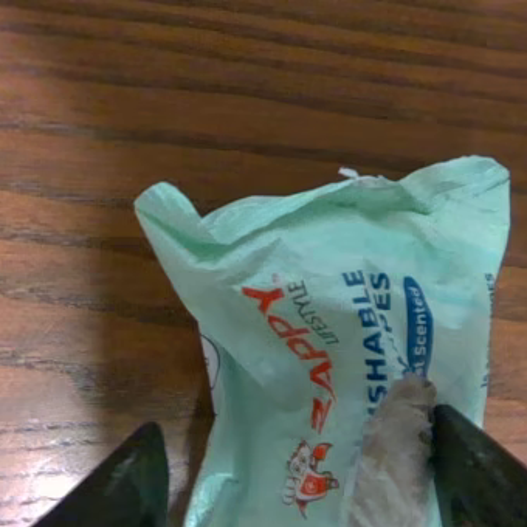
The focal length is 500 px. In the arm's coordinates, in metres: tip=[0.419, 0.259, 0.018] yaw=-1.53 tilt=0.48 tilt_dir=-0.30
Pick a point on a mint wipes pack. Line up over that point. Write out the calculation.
Mint wipes pack: pixel (335, 374)
Where the gripper would land: (282, 460)
Gap right in the image ≈ 0.010 m
Gap up in the image ≈ 0.017 m
Image right, in the arm's axes = (cos(yaw), sin(yaw)) = (cos(-1.53), sin(-1.53)) = (0.041, -0.999)
Image up, in the arm's axes = (-sin(yaw), cos(yaw)) = (0.999, 0.041)
Move = gap right * image right + gap up * image up = 0.010 * (0.041, -0.999) + 0.017 * (0.999, 0.041) = (0.017, -0.009) m
Goal = tip + move = (0.419, 0.259) + (0.017, -0.009) = (0.436, 0.250) m
Length of the move = sqrt(0.017^2 + (-0.009)^2) = 0.019 m
Already lined up (within 0.02 m)? 0.019 < 0.02, so yes
